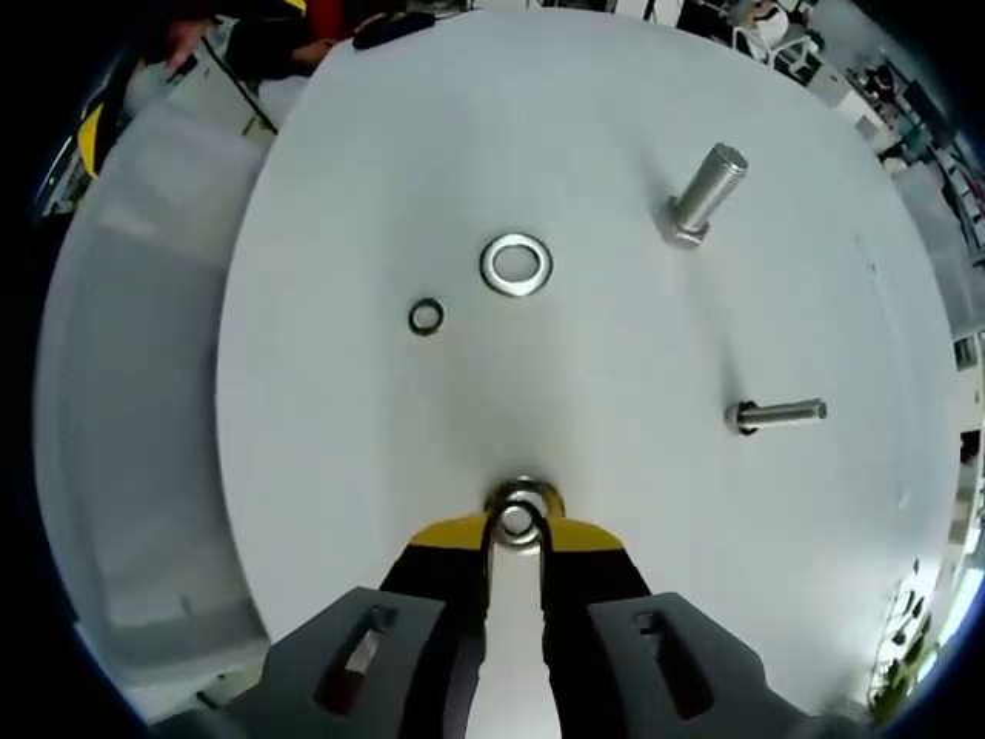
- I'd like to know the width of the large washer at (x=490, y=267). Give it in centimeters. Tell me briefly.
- The width of the large washer at (x=490, y=267) is 3.6 centimeters.
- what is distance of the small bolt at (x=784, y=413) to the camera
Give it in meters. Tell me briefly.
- The z-distance from the camera to the small bolt at (x=784, y=413) is 0.101 meters.
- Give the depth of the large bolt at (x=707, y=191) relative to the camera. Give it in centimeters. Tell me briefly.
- Along the camera's viewing axis, the large bolt at (x=707, y=191) is 11.8 centimeters out.
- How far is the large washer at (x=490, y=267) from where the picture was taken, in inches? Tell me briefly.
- From the lens, the large washer at (x=490, y=267) is about 6.2 inches away.
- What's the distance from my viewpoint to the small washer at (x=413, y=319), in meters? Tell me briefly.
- Looking through the camera, the small washer at (x=413, y=319) is about 0.155 meters away.
